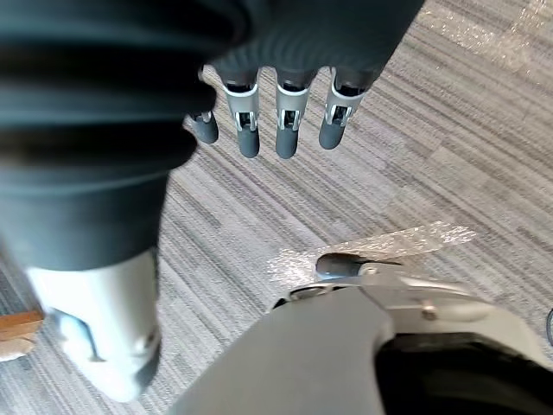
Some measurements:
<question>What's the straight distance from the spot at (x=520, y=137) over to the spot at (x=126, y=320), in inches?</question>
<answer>26.8</answer>
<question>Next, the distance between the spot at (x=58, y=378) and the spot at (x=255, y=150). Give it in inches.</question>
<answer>34.9</answer>
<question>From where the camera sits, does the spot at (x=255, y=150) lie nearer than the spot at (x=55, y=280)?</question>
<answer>No.</answer>
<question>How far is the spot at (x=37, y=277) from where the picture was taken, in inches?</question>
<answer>2.7</answer>
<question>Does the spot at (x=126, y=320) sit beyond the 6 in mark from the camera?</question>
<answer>No.</answer>
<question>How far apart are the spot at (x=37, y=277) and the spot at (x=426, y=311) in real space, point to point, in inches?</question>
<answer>7.1</answer>
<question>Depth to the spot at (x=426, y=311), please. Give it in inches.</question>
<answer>6.0</answer>
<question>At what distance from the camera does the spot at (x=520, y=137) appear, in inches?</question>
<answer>19.1</answer>
